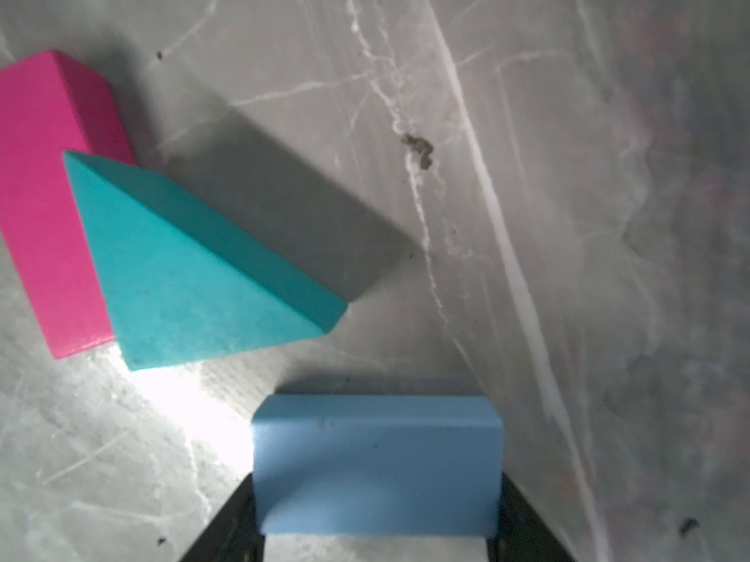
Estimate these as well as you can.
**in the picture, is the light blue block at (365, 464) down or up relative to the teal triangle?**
down

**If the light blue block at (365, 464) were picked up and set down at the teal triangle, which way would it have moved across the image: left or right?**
left

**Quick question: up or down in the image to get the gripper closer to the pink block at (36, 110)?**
up

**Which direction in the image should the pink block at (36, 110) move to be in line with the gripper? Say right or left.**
right

